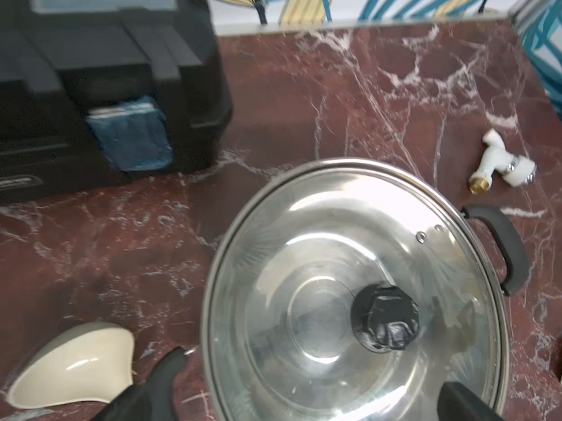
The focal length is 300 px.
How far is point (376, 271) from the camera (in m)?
0.372
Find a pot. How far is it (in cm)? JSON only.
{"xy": [368, 309], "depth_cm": 20.4}
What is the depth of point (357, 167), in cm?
27.0
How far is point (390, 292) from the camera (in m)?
0.204
